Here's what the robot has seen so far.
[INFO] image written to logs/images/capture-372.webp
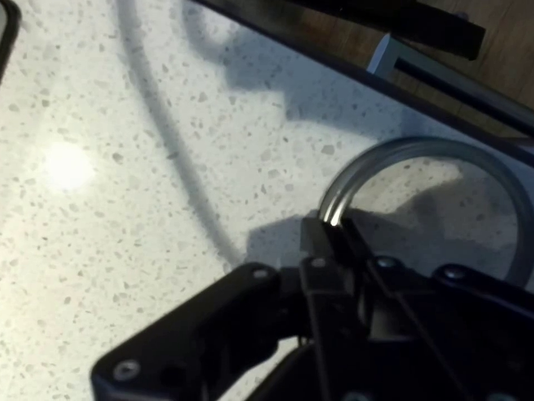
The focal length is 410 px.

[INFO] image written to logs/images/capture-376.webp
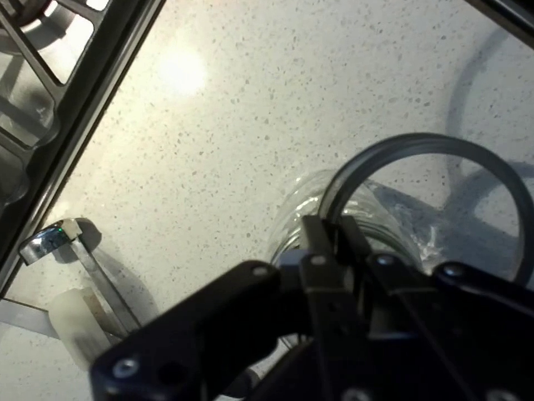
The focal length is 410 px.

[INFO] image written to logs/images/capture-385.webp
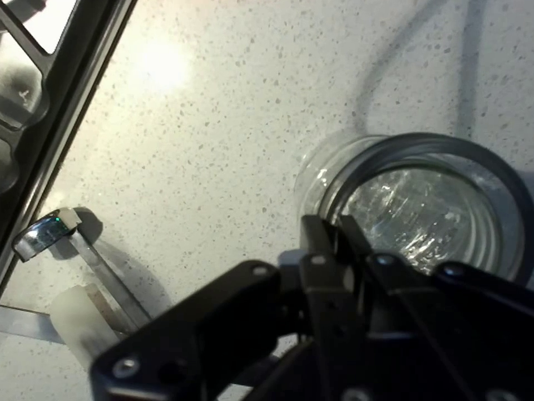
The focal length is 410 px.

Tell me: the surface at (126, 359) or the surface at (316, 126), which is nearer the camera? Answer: the surface at (126, 359)
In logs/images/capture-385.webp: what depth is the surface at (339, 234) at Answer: 0.161 m
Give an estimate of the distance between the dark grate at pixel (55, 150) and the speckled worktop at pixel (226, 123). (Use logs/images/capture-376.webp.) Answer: 0.155 m
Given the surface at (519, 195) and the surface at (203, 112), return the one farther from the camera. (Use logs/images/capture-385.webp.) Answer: the surface at (203, 112)
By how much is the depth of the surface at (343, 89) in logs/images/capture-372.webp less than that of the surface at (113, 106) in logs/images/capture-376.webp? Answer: 0.198 m
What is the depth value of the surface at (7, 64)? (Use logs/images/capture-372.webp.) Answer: 0.154 m
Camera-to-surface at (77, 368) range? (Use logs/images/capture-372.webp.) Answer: 0.177 m
